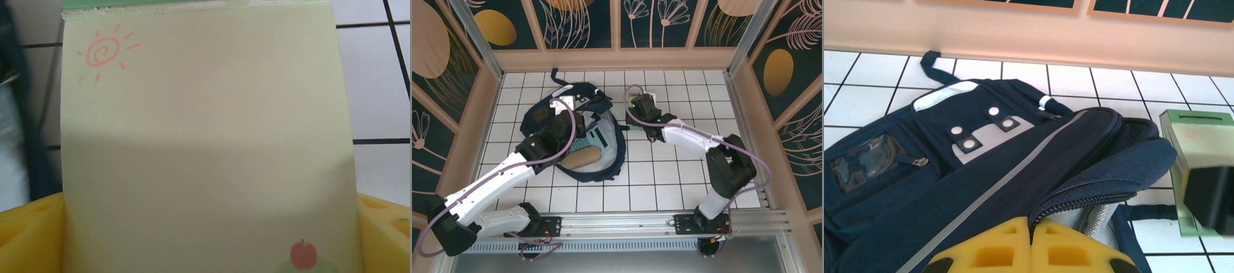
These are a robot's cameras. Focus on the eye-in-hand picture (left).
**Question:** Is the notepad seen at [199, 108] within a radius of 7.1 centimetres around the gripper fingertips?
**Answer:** Yes.

